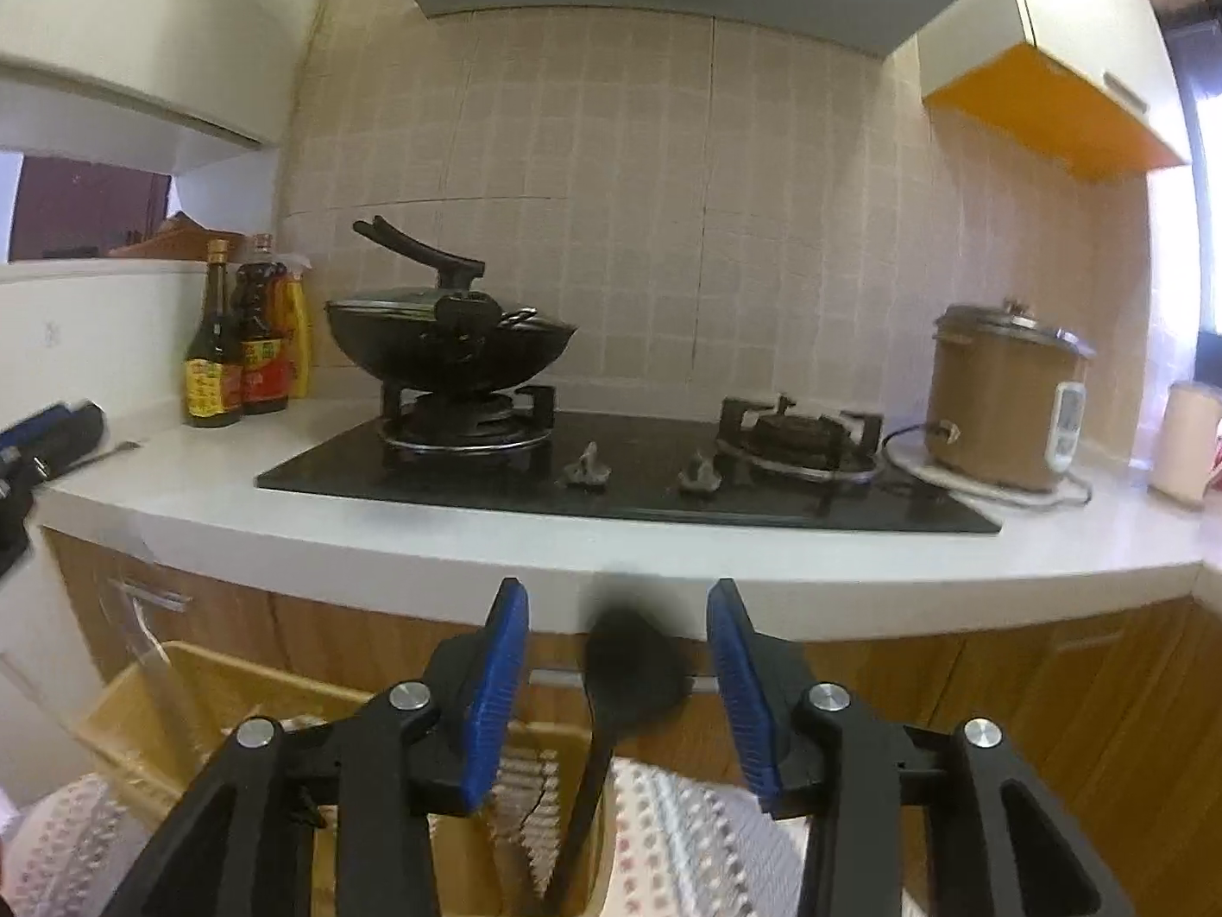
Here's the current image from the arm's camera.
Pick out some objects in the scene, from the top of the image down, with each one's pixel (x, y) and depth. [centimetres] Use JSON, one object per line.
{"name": "yellow bottle", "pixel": [292, 309], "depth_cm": 77.8}
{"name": "black wok", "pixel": [450, 337], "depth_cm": 47.5}
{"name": "brown electric pressure cooker", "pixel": [1007, 400], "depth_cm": 58.1}
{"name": "black gas stove", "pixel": [762, 464], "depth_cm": 57.9}

